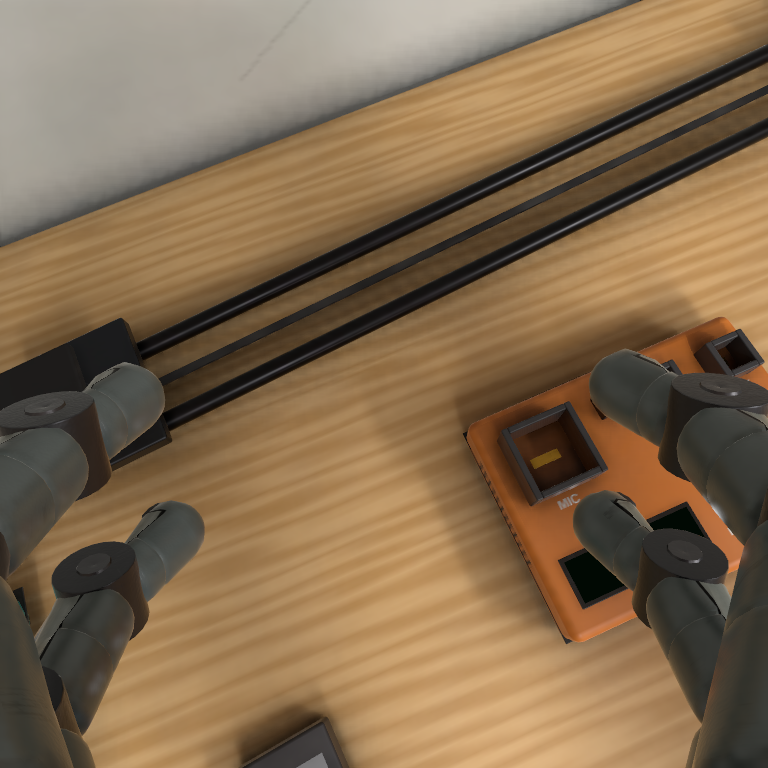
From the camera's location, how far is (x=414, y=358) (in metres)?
0.420

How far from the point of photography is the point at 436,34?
1.612 ft

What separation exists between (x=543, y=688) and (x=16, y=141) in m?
0.532

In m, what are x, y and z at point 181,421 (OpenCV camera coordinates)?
(-0.138, 0.026, 0.386)

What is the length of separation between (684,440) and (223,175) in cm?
47.9

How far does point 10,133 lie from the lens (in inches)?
16.53

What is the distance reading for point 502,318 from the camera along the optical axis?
426 millimetres

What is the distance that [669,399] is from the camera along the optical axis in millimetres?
105

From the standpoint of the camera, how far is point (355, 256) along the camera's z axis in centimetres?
42.2

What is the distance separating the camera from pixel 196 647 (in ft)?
1.191

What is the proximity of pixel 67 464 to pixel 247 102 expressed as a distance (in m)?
0.461

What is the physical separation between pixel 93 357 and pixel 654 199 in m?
0.441

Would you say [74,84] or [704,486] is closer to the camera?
[704,486]

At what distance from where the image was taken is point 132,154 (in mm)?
476

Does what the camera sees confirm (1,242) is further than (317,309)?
Yes

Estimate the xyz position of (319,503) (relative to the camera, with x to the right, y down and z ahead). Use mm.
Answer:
(-44, 82, 389)

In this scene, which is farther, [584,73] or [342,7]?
[584,73]

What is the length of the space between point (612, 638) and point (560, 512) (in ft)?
0.289

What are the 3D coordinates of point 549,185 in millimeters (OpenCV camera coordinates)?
(136, -163, 464)

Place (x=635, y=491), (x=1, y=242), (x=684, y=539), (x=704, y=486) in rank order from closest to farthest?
(x=704, y=486) < (x=684, y=539) < (x=635, y=491) < (x=1, y=242)

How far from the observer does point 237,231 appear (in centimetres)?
47.1

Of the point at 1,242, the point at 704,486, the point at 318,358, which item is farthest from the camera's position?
the point at 1,242

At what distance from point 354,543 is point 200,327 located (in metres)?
0.189
